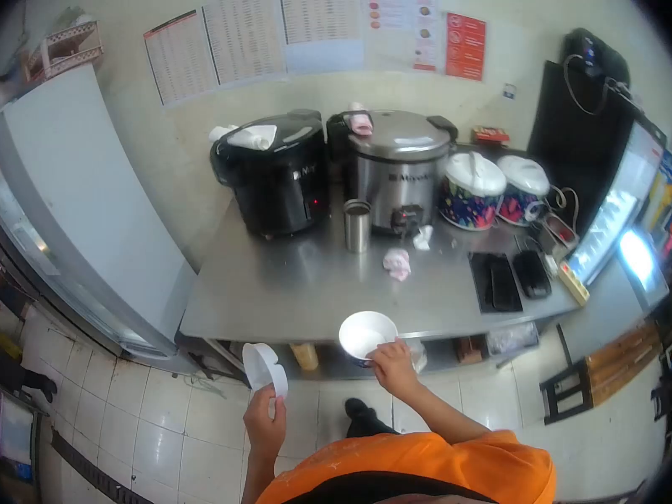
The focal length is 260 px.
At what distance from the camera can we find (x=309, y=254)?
3.499 ft

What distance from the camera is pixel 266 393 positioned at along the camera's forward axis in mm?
367

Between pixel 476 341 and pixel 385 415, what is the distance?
0.594 metres

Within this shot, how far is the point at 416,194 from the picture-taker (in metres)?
0.823

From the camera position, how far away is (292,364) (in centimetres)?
126.9

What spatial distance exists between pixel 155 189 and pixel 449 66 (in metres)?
1.512

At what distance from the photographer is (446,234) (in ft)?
3.063

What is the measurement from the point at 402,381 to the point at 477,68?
3.866 feet

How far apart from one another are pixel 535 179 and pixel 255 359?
1.144 metres

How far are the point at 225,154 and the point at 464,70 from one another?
3.240 ft

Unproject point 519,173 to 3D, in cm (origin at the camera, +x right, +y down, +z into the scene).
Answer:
(71.3, -30.4, 78.6)

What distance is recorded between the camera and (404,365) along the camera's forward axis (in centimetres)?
45.0

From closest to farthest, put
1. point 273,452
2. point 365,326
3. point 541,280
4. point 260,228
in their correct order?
point 273,452 → point 365,326 → point 541,280 → point 260,228

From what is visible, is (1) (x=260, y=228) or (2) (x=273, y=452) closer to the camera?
(2) (x=273, y=452)

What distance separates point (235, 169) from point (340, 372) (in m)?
1.055

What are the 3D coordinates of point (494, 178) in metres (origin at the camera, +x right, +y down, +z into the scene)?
(0.567, -0.260, 0.771)

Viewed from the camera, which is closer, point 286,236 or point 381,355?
point 381,355

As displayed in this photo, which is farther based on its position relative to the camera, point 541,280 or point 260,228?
point 260,228

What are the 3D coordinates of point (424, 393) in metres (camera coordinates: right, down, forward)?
(0.163, 0.254, 0.397)

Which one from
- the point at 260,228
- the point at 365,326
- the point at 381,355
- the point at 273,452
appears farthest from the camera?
the point at 260,228

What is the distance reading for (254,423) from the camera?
1.087 ft

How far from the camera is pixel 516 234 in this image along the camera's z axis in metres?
0.869

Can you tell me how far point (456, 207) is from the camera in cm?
86.8
